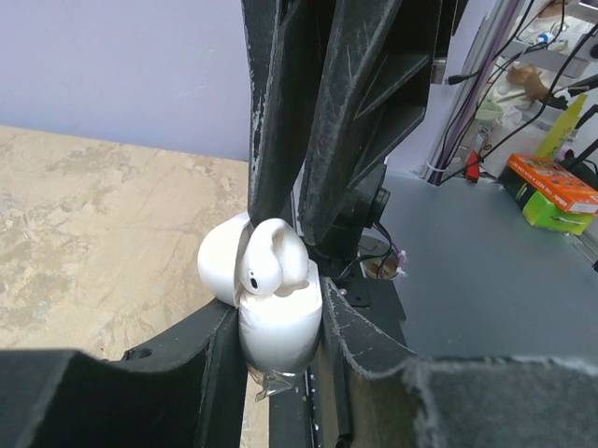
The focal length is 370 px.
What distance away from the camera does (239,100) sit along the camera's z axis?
0.654 meters

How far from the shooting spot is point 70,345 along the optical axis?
1.081 feet

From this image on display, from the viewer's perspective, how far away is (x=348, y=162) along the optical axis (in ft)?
0.390

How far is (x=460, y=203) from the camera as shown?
0.701 metres

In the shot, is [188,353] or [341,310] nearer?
[188,353]

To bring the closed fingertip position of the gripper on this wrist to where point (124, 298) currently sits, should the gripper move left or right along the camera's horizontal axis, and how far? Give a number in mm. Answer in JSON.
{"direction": "left", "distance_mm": 183}

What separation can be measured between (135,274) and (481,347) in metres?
0.407

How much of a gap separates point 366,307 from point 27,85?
26.19 inches

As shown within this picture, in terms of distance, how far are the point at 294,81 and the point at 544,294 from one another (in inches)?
22.12

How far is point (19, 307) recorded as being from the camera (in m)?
0.349

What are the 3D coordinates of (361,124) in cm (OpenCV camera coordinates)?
(1.9, -3.4, 12.0)

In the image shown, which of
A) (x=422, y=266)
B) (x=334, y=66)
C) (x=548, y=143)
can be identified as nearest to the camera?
(x=334, y=66)

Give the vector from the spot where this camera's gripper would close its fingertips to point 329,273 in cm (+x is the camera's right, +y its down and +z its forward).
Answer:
(3.8, 3.3, 30.5)

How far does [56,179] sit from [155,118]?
211 millimetres

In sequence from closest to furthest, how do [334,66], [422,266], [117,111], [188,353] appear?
[188,353] → [334,66] → [422,266] → [117,111]

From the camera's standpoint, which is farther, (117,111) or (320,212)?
(117,111)

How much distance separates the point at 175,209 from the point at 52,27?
14.20 inches

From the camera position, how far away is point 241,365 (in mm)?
106

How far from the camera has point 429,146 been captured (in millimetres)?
729

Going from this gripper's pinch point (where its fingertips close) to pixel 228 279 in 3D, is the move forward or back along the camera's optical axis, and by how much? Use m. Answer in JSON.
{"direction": "back", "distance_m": 0.049}

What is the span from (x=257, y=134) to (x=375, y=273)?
40.1 cm

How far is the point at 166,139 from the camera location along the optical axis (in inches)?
26.98

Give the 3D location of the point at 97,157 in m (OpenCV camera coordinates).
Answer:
(-0.337, -0.113, 0.586)

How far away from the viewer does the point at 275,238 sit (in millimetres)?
109

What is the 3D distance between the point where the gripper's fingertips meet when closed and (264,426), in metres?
0.221

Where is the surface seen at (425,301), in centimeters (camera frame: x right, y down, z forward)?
(15.4, 9.6, 46.3)

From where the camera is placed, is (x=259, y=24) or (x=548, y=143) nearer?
(x=259, y=24)
